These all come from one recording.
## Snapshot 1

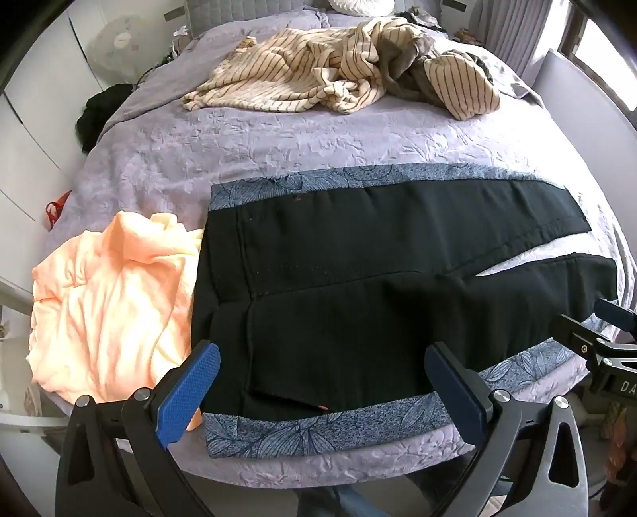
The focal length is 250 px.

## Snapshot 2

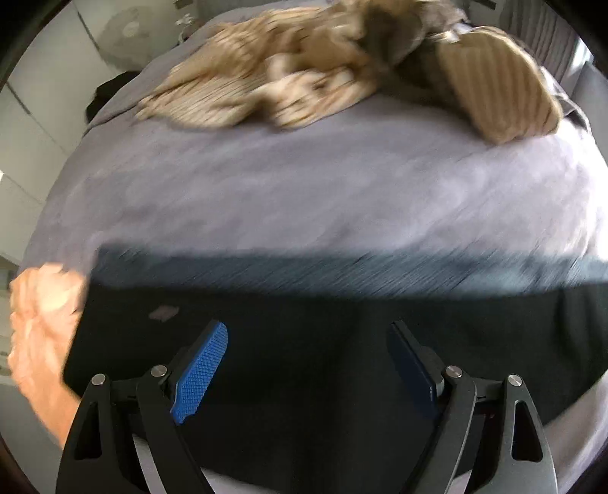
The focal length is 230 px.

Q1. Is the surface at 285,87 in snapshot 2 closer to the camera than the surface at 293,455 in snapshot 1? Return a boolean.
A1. false

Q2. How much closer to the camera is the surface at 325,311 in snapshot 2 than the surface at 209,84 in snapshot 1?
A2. 29.2 centimetres

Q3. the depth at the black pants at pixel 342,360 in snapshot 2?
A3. approx. 15.9 centimetres

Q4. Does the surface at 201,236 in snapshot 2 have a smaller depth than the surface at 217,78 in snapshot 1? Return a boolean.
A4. true

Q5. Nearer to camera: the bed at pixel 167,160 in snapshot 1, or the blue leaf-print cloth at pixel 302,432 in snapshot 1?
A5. the blue leaf-print cloth

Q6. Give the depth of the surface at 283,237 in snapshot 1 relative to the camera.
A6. approx. 29.5 centimetres

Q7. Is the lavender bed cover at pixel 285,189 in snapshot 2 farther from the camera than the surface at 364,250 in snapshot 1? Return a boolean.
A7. false

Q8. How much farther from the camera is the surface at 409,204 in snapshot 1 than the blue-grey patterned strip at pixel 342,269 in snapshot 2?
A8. 13.3 centimetres

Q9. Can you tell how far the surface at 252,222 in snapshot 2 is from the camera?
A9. approx. 21.4 centimetres

